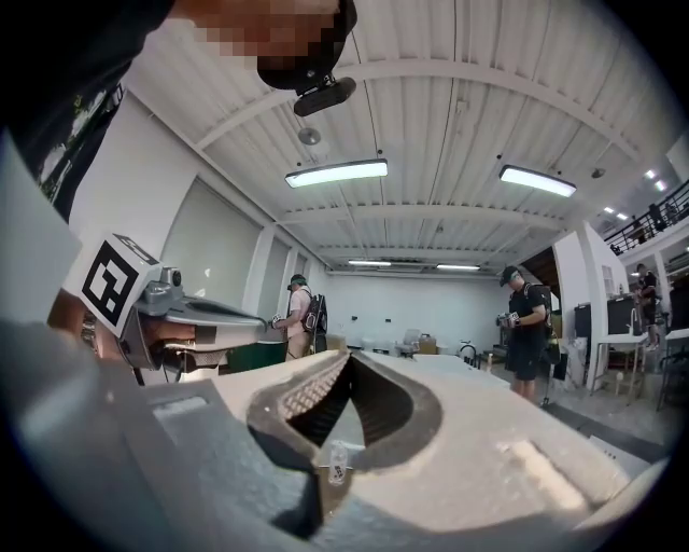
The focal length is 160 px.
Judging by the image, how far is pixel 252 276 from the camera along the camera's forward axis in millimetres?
3000

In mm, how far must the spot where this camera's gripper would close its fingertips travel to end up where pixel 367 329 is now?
5459

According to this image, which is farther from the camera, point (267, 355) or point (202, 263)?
point (267, 355)

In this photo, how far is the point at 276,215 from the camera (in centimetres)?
304.9

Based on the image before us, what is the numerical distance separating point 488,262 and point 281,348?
5.813m

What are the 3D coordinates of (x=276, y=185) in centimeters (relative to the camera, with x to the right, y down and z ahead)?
(-118.5, -145.4, 243.2)

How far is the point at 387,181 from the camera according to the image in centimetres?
216.4

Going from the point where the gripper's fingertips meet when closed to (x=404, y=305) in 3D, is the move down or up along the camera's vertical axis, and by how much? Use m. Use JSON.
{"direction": "down", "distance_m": 1.024}

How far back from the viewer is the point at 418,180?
79.92 inches

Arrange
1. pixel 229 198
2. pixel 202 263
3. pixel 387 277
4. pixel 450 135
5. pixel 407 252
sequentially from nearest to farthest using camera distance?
pixel 450 135 < pixel 202 263 < pixel 229 198 < pixel 407 252 < pixel 387 277

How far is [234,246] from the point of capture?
2.598m

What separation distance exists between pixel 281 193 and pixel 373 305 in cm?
417.0

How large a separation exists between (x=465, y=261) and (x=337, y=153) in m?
4.552

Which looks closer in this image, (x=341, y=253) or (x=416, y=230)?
(x=416, y=230)

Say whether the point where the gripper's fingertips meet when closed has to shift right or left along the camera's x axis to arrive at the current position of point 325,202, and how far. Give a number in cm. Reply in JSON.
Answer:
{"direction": "left", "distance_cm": 37.2}

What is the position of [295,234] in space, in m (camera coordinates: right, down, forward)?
(-1.267, -0.941, 3.889)

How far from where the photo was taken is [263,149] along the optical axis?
1.710 metres

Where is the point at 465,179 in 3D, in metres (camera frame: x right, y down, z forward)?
(1.665, -1.299, 1.796)

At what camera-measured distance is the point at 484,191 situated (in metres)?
1.880

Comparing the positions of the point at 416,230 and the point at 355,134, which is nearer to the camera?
the point at 355,134

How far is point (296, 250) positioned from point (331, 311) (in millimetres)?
2409

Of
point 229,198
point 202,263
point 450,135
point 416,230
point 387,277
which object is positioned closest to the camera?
point 450,135

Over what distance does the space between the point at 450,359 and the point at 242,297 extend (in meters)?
3.921

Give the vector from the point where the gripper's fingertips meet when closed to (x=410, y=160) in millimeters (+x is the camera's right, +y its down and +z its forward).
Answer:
(809, -1456, 1618)

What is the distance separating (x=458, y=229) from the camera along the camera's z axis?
3014 mm

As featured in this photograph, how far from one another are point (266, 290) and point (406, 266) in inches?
159.66

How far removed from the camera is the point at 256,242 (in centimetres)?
313.2
